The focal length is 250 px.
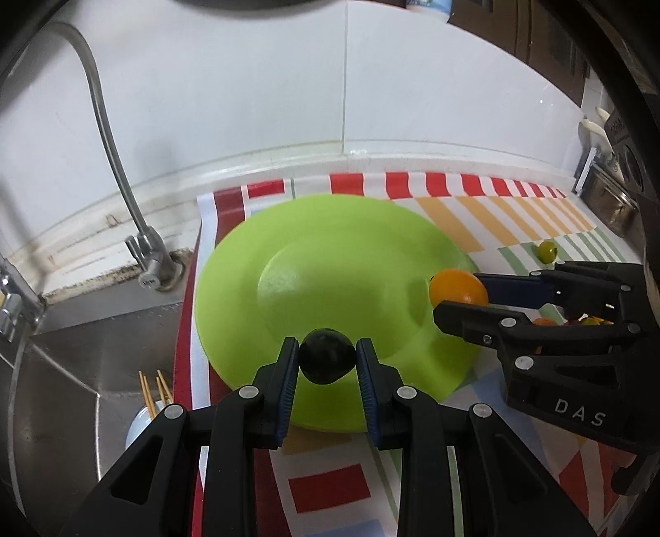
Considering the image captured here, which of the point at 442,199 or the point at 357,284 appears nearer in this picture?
the point at 357,284

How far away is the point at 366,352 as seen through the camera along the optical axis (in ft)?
0.342

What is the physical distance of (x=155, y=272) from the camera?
185mm

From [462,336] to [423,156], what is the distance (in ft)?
0.918

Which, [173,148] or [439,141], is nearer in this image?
[173,148]

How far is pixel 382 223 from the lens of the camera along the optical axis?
23.5cm

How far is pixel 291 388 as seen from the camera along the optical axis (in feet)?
0.299

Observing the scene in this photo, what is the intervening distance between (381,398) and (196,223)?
0.273 m

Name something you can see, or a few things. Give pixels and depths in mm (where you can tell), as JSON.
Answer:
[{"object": "steel sink", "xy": [62, 372]}, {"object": "lime-green plate", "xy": [289, 256], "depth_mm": 213}, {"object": "striped cloth", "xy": [326, 488], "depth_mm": 104}, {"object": "dark round fruit", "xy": [327, 360], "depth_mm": 110}, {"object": "curved tap", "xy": [111, 165]}]

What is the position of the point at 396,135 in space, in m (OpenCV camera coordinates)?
(0.089, -0.186, 0.279)

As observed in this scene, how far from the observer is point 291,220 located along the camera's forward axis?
23.4 cm

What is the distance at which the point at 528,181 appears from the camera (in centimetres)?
36.6

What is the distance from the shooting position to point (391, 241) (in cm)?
22.6

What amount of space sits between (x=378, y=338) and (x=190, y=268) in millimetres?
181

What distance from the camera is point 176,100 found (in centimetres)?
17.6

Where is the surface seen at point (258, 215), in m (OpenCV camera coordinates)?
(-0.065, -0.062, 0.230)

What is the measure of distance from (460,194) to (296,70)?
0.272m

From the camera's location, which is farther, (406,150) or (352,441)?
(406,150)
